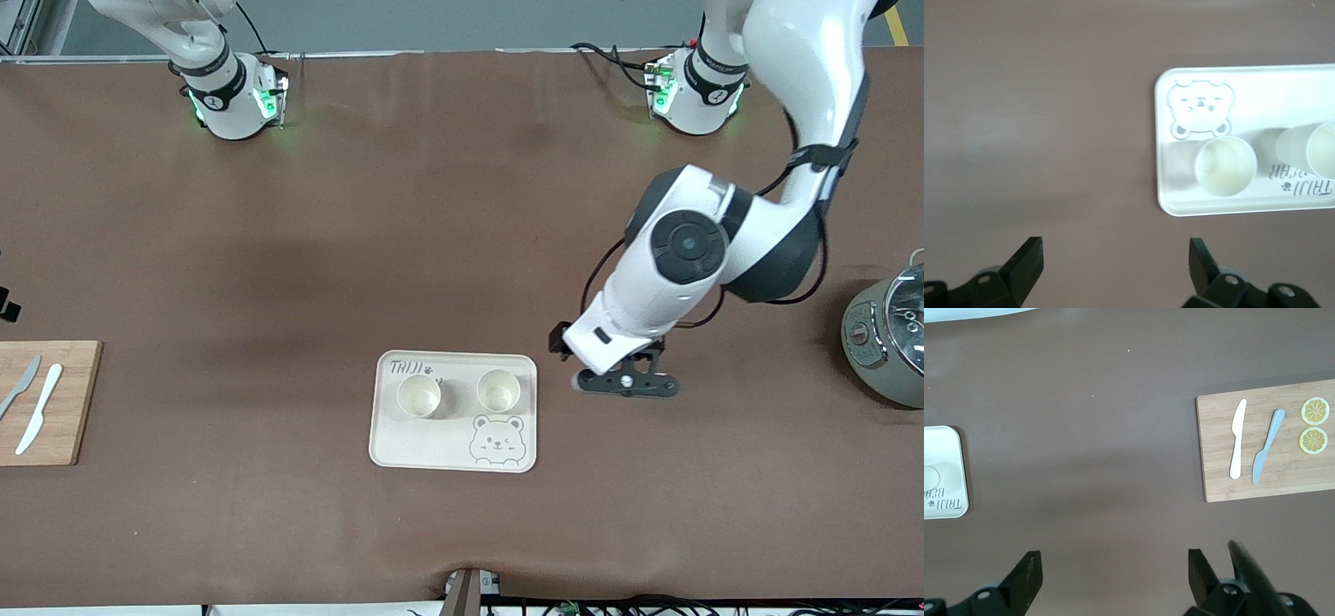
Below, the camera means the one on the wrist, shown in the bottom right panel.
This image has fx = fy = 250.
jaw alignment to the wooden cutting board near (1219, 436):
20.9 cm to the right and 7.3 cm up
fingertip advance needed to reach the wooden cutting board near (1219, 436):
38.9 cm
